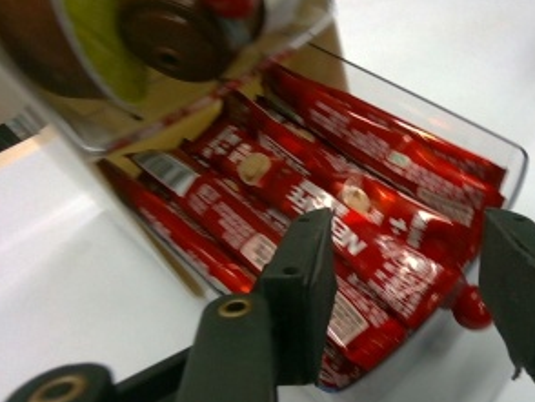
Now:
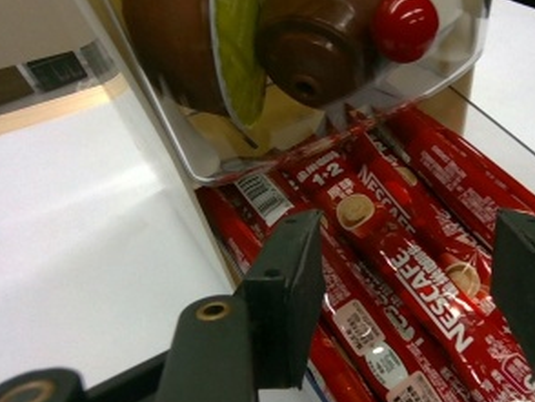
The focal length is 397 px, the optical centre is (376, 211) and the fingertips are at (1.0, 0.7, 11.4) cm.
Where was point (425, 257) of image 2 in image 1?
[316, 189]
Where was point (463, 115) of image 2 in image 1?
[343, 74]
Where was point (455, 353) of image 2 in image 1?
[351, 257]
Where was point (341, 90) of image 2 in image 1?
[202, 56]
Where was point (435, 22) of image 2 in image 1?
out of view
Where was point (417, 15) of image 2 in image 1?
out of view
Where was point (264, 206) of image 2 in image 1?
[173, 180]
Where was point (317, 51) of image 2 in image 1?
[171, 26]
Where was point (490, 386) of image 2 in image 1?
[382, 275]
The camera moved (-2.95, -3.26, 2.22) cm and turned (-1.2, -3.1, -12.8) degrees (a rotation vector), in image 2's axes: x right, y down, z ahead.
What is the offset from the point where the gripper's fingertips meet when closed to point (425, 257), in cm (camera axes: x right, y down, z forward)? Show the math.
Same point in image 1: (316, 189)
Lens distortion: small
With the camera's turn undone = (316, 189) rotated by (1.2, 3.1, 12.8) degrees = (345, 171)
Parallax in y = 171 - 257 = -86 px
Pixels from centre = 171 - 211 = -40 px
Depth = (focal length × move down - pixels from centre × move ahead) / parallax = (397 × (-3.26) - (-40) × 2.22) / (-86) = (-1294.22 - (-88.8)) / (-86) = -1205.42 / (-86) = 14.0 cm
Right of the camera = (x - centre x) × depth / focal length = (425 - 376) × 14.0 / 397 = 1.7 cm
Down from the camera = (y - centre y) × depth / focal length = (257 - 211) × 14.0 / 397 = 1.6 cm
Offset = (right, down, depth) - fingertips = (1.7, 1.6, 14.0) - (1.0, 0.7, 11.4) = (0.7, 0.9, 2.6) cm
Is that point where the fingertips would close? no
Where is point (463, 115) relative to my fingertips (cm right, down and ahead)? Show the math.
Same point in image 1: (343, 74)
Lens distortion: small
With the camera's turn undone = (343, 74) rotated by (1.2, 3.1, 12.8) degrees = (396, 63)
Parallax in x = 396 - 463 = -67 px
Pixels from centre = 396 - 376 = 20 px
Depth = (focal length × move right - pixels from centre × move ahead) / parallax = (397 × (-2.95) - 20 × 2.22) / (-67) = (-1171.15 - 44.4) / (-67) = -1215.55 / (-67) = 18.1 cm
Right of the camera = (x - centre x) × depth / focal length = (463 - 376) × 18.1 / 397 = 4.0 cm
Down from the camera = (y - centre y) × depth / focal length = (115 - 211) × 18.1 / 397 = -4.4 cm
Offset = (right, down, depth) - fingertips = (4.0, -4.4, 18.1) - (1.0, 0.7, 11.4) = (3.0, -5.1, 6.7) cm
Is that point where the fingertips would close? no
